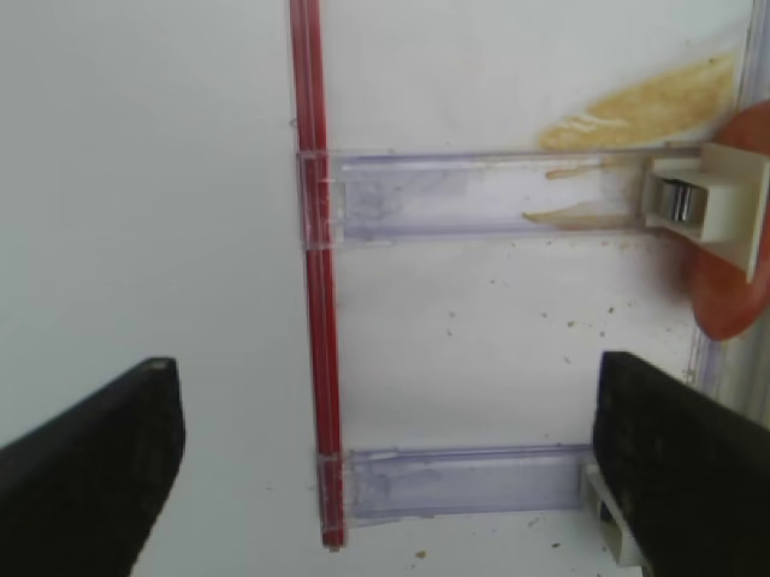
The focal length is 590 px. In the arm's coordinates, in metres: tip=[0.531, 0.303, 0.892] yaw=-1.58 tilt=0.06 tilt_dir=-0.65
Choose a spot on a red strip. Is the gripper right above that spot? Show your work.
Red strip: at (327, 474)
Going straight down, the gripper lands at: (374, 233)
Gap right in the image ~ -0.022 m
Gap up in the image ~ -0.116 m
Image right, in the arm's axes = (cos(yaw), sin(yaw)) = (cos(-1.58), sin(-1.58)) = (-0.009, -1.000)
Image up, in the arm's axes = (-sin(yaw), cos(yaw)) = (1.000, -0.009)
Move = gap right * image right + gap up * image up = -0.022 * (-0.009, -1.000) + (-0.116) * (1.000, -0.009) = (-0.116, 0.023) m
New position = tip + move = (0.531, 0.303) + (-0.116, 0.023) = (0.415, 0.326) m
Length of the move = sqrt((-0.116)**2 + 0.023**2) = 0.118 m
Lined up (within 0.02 m)? 0.118 >= 0.02, so no
